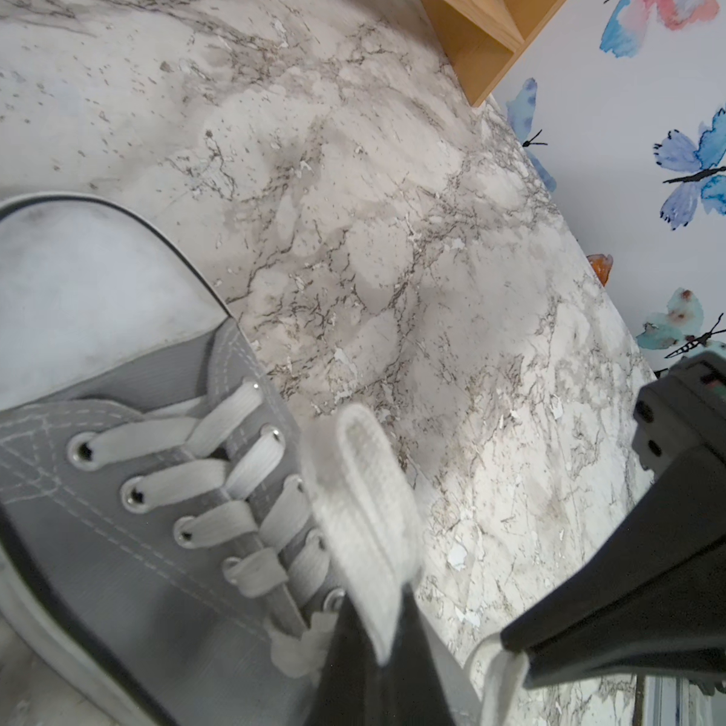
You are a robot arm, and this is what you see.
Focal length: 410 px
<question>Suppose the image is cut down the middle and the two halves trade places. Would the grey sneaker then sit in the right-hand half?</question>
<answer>yes</answer>
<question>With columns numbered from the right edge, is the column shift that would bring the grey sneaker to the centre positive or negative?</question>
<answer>negative</answer>
